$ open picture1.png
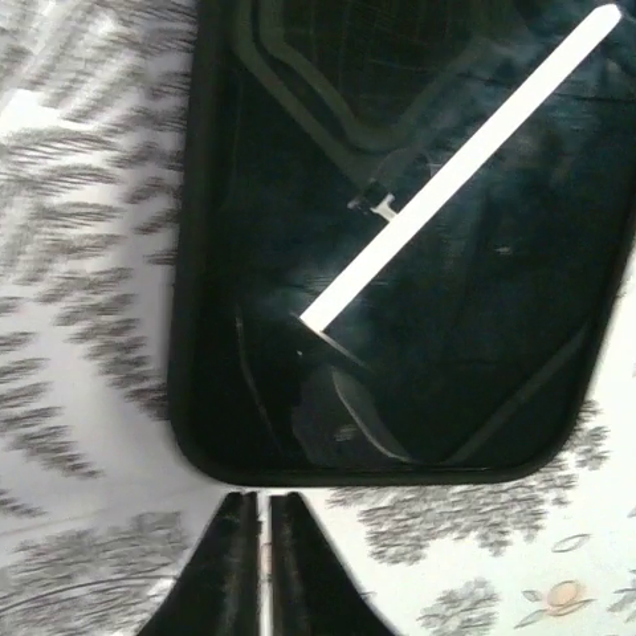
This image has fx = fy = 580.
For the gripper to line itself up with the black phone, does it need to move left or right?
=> Right.
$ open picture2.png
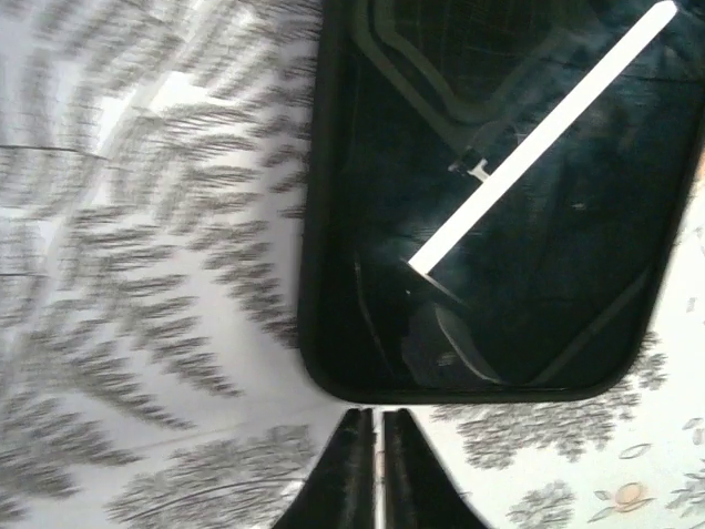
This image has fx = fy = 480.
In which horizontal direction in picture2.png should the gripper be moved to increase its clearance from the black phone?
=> Left.
